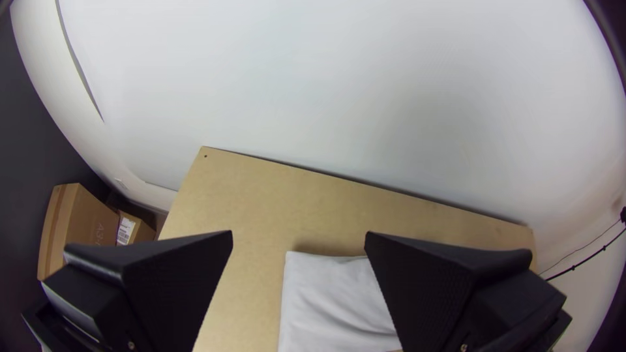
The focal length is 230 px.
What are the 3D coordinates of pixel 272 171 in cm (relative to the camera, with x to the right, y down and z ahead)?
(-5.7, -1.5, 50.0)

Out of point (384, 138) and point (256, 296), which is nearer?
point (256, 296)

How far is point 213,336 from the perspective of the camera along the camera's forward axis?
30.7 cm

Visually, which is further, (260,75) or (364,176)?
(364,176)

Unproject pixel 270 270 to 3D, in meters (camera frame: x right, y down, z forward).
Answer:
(-0.051, 0.170, 0.389)

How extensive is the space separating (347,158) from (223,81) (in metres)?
0.296

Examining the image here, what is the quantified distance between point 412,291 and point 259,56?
345 millimetres

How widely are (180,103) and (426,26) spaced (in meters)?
0.466

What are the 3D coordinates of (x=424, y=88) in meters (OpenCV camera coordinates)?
(0.199, -0.142, 0.295)

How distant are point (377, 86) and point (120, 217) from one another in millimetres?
1379

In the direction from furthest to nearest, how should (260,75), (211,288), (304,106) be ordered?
(304,106), (260,75), (211,288)

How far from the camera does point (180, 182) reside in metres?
0.739

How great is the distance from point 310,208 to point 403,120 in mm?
254

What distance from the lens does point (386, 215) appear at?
0.476m

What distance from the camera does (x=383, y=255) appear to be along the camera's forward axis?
0.287 feet

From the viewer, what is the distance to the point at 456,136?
0.354 meters

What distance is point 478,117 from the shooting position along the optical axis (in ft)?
0.990

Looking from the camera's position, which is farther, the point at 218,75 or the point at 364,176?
the point at 364,176

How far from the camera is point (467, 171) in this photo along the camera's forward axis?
0.428m

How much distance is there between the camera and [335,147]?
1.503ft

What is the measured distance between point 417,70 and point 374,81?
7.0 centimetres

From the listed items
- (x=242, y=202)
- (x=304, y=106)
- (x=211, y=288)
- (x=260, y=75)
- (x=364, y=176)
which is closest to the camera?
(x=211, y=288)

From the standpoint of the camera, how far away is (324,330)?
1.102 ft
